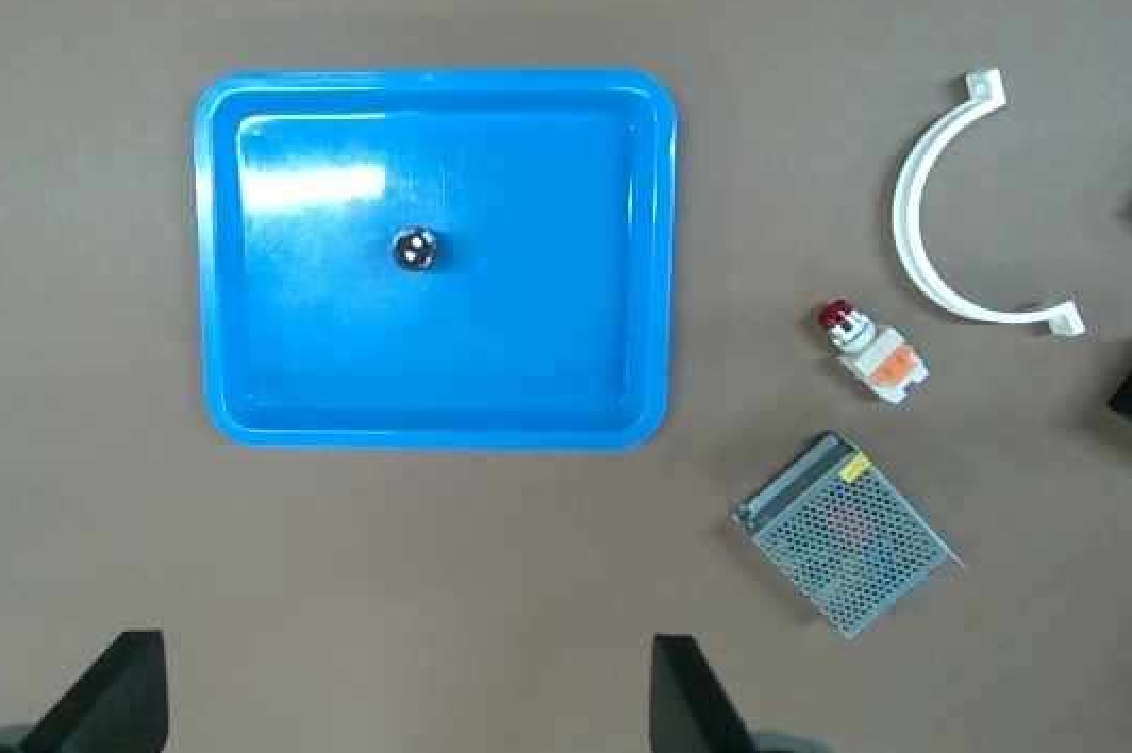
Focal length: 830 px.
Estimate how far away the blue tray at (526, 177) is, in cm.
58.8
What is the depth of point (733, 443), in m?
0.620
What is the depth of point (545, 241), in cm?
60.0
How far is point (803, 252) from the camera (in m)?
0.596
